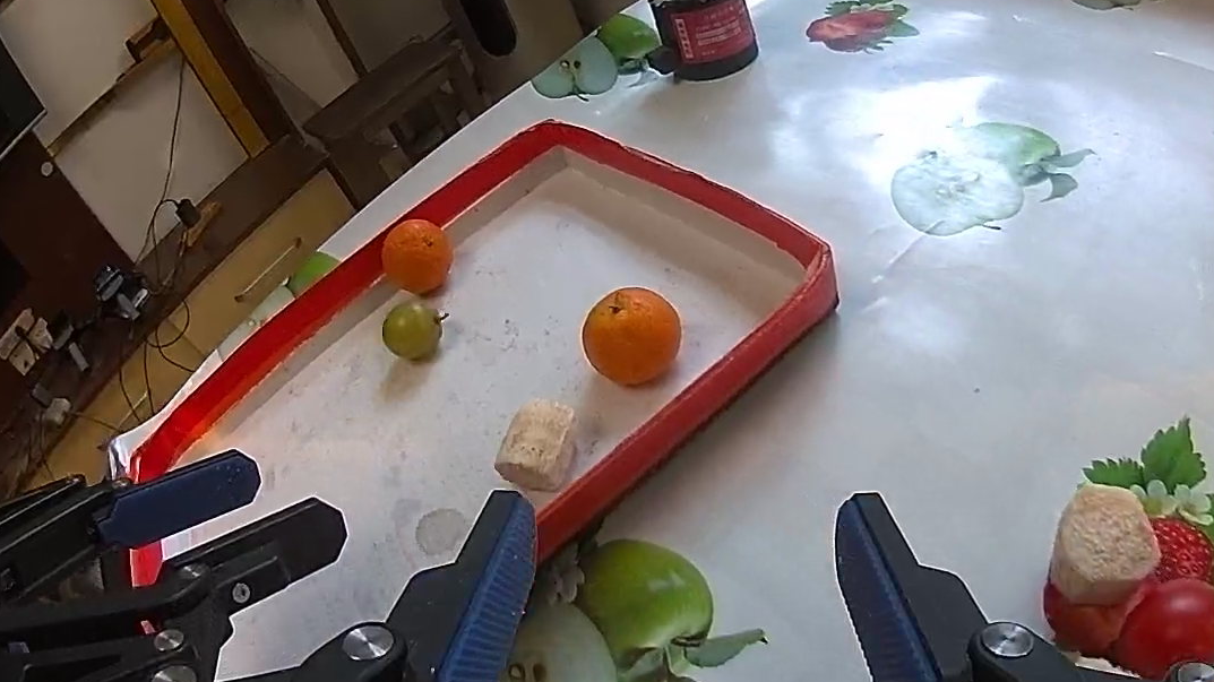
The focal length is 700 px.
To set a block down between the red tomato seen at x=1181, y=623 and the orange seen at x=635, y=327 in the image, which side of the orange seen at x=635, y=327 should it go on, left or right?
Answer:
Right
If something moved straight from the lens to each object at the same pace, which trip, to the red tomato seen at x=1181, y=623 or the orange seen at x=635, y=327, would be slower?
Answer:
The orange
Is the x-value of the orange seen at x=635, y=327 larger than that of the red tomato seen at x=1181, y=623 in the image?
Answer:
No
